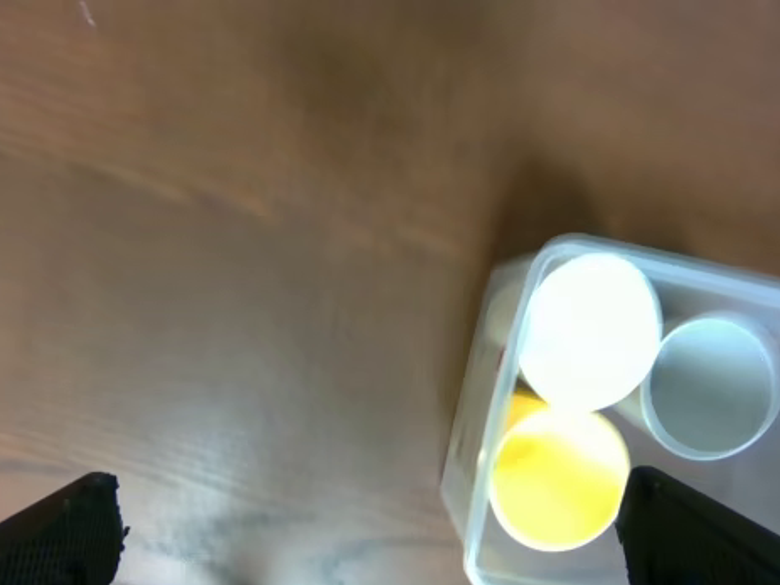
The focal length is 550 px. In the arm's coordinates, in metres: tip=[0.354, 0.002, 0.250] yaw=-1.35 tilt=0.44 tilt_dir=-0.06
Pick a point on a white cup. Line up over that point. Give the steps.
White cup: at (705, 403)
Going straight down, the gripper lands at: (305, 341)
Gap right in the image ~ 0.220 m
Gap up in the image ~ -0.028 m
Image right, in the arm's axes = (cos(yaw), sin(yaw)) = (cos(-1.35), sin(-1.35)) = (0.219, -0.976)
Image up, in the arm's axes = (-sin(yaw), cos(yaw)) = (0.976, 0.219)
Move = gap right * image right + gap up * image up = 0.220 * (0.219, -0.976) + (-0.028) * (0.976, 0.219) = (0.021, -0.221) m
Goal = tip + move = (0.354, 0.002) + (0.021, -0.221) = (0.375, -0.219) m
Distance to move = sqrt(0.021**2 + (-0.221)**2) = 0.222 m
Lined up before the move (within 0.02 m)? 0.222 >= 0.02, so no
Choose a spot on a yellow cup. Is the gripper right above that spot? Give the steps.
Yellow cup: at (560, 474)
Going straight down, the gripper lands at: (305, 341)
Gap right in the image ~ 0.140 m
Gap up in the image ~ -0.068 m
Image right, in the arm's axes = (cos(yaw), sin(yaw)) = (cos(-1.35), sin(-1.35)) = (0.219, -0.976)
Image up, in the arm's axes = (-sin(yaw), cos(yaw)) = (0.976, 0.219)
Move = gap right * image right + gap up * image up = 0.140 * (0.219, -0.976) + (-0.068) * (0.976, 0.219) = (-0.036, -0.152) m
Goal = tip + move = (0.354, 0.002) + (-0.036, -0.152) = (0.318, -0.150) m
Distance to move = sqrt((-0.036)**2 + (-0.152)**2) = 0.156 m
Lined up (within 0.02 m)? 0.156 >= 0.02, so no
